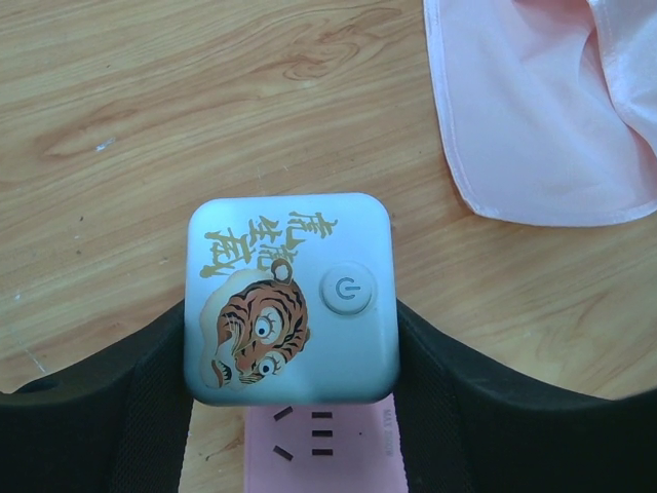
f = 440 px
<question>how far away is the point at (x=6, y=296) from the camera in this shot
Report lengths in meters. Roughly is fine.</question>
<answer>0.18 meters.</answer>
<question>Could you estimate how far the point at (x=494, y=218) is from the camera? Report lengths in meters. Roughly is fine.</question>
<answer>0.22 meters.</answer>
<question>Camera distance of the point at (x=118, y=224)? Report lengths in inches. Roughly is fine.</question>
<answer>8 inches.</answer>
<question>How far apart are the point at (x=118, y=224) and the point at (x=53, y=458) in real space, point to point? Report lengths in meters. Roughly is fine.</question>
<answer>0.16 meters.</answer>
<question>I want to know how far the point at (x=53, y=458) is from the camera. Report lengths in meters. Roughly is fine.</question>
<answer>0.06 meters.</answer>
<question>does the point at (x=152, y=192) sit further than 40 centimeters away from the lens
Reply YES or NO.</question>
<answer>NO.</answer>
